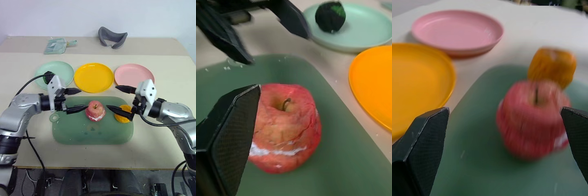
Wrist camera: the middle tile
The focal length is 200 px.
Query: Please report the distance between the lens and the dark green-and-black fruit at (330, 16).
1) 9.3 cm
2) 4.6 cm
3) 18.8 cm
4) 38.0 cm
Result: 4) 38.0 cm
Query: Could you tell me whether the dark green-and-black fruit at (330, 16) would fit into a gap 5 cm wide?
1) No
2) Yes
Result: 1) No
